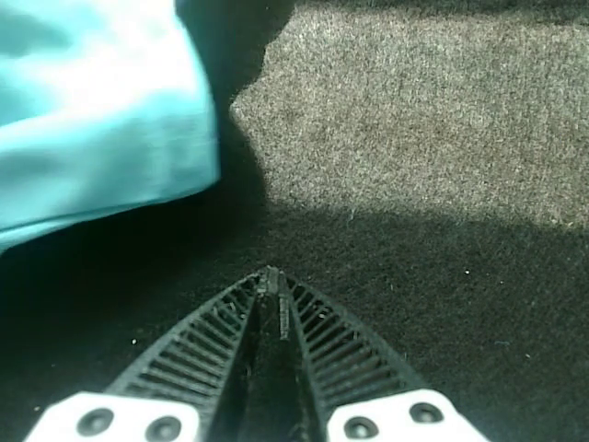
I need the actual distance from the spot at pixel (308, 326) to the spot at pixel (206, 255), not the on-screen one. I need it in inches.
2.0 in
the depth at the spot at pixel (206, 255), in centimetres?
14.3 cm
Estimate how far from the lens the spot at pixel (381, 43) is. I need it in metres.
0.153 m
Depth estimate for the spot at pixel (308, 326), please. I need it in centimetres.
10.7 cm
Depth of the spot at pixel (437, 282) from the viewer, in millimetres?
141 mm
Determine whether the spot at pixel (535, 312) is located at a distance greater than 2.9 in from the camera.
yes
